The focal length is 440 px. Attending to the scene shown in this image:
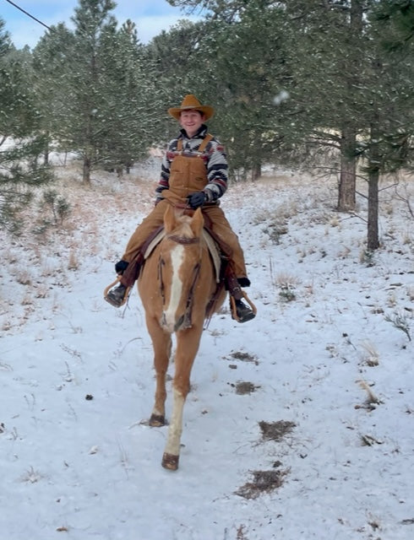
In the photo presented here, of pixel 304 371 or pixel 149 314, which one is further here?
pixel 304 371

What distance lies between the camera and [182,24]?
22422mm

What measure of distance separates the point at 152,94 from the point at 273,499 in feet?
85.6

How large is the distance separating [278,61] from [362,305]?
898 centimetres

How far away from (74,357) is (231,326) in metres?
2.54

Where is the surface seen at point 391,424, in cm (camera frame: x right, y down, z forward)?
(177, 149, 426)

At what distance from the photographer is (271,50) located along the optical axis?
1298 cm

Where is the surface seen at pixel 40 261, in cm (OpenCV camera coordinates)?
(-421, -20, 1124)

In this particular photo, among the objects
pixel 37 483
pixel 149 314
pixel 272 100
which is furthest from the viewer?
pixel 272 100

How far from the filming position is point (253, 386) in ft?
17.6

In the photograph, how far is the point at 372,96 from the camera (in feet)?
26.5

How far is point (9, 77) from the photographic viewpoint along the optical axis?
411 inches

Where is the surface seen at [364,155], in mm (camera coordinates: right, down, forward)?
(1552, -1127, 4371)

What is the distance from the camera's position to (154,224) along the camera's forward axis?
15.6 ft

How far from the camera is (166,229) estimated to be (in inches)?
144

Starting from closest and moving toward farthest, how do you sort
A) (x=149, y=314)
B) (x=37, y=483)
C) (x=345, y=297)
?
(x=37, y=483) < (x=149, y=314) < (x=345, y=297)

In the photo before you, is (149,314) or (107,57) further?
(107,57)

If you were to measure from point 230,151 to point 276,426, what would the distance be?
9683 mm

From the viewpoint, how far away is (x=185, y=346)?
13.3 feet

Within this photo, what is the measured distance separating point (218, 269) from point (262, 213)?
10.5 metres

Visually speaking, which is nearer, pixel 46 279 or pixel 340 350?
pixel 340 350

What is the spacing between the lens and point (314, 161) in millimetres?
12305

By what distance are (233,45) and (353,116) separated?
6.23 meters
